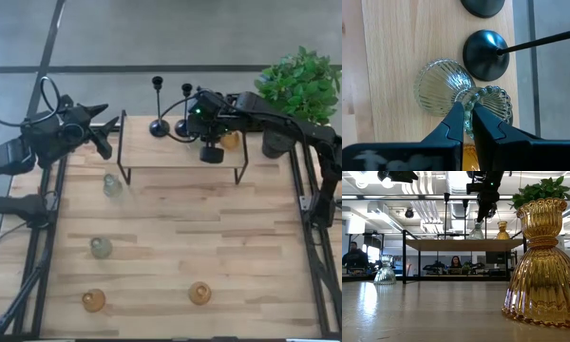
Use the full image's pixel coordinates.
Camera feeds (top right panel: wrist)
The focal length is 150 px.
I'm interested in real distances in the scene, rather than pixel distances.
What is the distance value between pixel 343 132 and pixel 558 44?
6.473ft

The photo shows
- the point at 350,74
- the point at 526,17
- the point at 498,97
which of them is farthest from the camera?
the point at 526,17

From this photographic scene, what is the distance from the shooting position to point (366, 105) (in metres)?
0.280

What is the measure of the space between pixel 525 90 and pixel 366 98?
1.494m

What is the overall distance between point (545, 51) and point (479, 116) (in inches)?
71.31

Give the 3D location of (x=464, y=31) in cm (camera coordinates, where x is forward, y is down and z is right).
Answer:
(18.5, -6.6, 1.0)

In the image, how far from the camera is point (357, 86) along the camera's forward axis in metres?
0.272

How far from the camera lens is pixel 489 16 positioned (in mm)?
190

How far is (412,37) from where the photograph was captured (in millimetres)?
165

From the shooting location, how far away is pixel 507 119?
0.404 ft

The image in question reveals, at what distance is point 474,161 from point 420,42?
0.148 m

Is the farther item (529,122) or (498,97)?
(529,122)

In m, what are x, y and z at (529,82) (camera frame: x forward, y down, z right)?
(1.531, -0.031, 0.736)

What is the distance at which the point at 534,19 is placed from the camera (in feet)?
4.972

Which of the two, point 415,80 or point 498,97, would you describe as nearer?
point 498,97

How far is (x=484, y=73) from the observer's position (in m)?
0.187

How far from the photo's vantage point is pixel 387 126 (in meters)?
0.160
